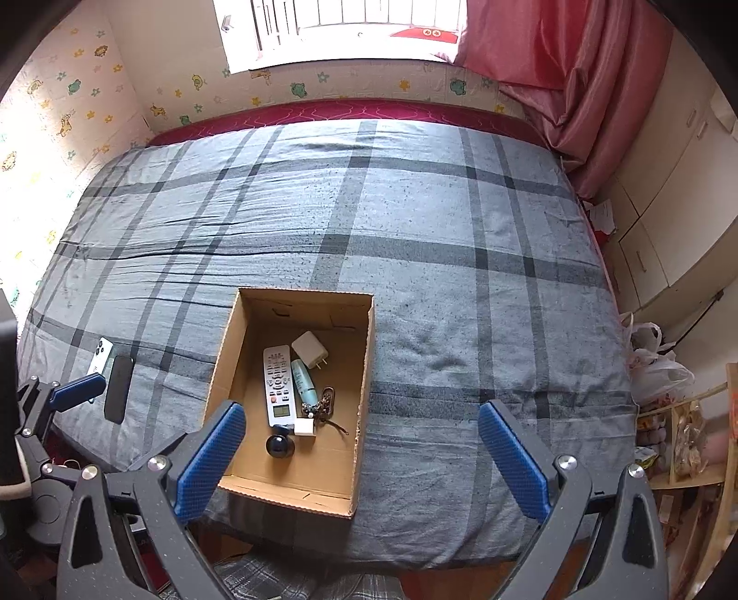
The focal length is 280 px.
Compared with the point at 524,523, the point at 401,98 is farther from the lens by 641mm.
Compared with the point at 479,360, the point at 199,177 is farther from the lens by 267mm.
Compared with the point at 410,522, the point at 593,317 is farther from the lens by 122mm.
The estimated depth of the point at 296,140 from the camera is 749mm.
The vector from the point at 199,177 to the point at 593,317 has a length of 1166mm.
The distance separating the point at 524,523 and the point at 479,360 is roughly 308mm.
